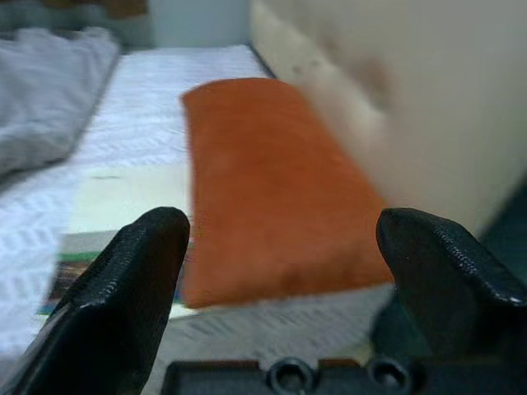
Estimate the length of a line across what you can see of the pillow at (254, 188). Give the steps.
True size ≈ 20.8 cm
Edges: (193, 196), (364, 176)
Size in pixels = √((364 - 193)² + (196 - 176)²) = 172 px
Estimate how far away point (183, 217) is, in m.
0.102
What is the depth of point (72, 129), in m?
0.610
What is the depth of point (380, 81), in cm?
42.8
